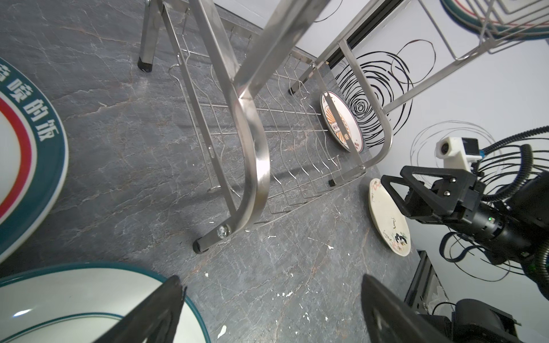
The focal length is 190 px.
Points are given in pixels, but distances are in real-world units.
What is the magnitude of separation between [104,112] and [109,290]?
165mm

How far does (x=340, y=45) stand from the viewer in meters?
0.358

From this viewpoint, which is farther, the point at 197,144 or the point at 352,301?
the point at 352,301

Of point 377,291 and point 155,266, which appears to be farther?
point 155,266

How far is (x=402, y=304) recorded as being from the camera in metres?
0.073

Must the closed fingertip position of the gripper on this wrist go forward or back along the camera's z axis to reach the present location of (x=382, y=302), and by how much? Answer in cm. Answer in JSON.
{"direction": "back", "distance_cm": 1.8}

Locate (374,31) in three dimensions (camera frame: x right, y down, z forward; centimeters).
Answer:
(35.9, -47.2, 67.5)

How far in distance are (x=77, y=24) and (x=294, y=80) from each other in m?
0.406

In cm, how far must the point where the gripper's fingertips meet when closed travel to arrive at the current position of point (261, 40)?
11.4

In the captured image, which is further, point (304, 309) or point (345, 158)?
point (345, 158)

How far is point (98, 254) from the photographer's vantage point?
161 millimetres

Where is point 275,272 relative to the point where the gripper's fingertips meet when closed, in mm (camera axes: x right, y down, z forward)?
(5, 74, 167)

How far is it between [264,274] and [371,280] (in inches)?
7.40

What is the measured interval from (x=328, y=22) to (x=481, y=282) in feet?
2.835

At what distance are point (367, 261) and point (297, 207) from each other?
8.31 inches

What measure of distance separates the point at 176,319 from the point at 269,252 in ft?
0.615

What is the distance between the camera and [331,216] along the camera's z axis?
0.386 metres

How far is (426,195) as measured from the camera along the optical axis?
0.281 meters

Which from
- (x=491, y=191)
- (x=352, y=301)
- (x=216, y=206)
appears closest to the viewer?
(x=216, y=206)

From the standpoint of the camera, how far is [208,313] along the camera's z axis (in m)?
0.195

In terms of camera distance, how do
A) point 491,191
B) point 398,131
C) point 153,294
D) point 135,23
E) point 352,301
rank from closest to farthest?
point 153,294 → point 135,23 → point 352,301 → point 491,191 → point 398,131

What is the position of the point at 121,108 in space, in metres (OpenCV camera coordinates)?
(-0.171, -0.069, 0.215)

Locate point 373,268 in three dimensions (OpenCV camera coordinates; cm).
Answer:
(21.7, 18.9, 41.2)

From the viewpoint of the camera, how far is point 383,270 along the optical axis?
43.4 centimetres

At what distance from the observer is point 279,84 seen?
17.77 inches

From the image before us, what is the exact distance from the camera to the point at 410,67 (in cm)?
61.6

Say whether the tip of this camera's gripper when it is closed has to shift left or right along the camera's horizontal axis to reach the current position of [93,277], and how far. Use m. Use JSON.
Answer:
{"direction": "left", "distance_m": 0.130}
